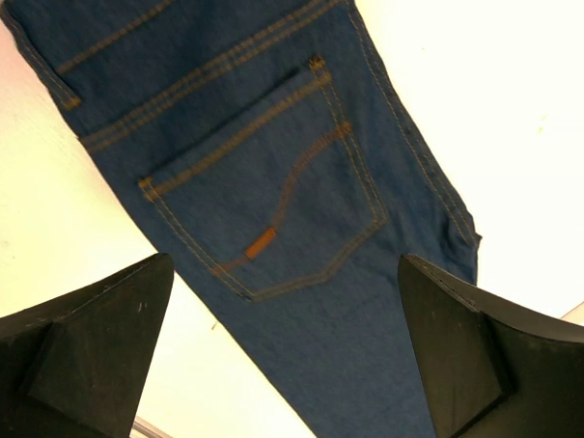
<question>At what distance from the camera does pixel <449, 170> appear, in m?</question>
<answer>0.32 meters</answer>
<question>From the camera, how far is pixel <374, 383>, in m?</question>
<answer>0.40 meters</answer>
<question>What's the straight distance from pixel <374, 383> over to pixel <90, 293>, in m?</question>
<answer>0.37 meters</answer>
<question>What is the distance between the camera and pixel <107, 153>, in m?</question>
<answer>0.26 meters</answer>
